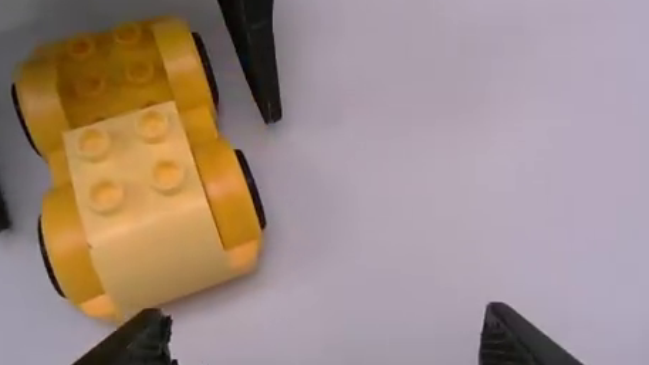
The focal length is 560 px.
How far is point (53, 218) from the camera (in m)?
0.15
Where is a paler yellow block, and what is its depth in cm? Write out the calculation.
Location: (152, 218)
Opposite edges: (45, 197), (217, 132)
Size in the image = √((217 − 45)² + (197 − 132)²) = 184 px
True size ≈ 5.1 cm
Depth = focal length × true size / size in the image = 560 × 5.1 / 184 = 15.5 cm
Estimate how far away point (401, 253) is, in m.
0.18
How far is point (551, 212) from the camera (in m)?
0.19
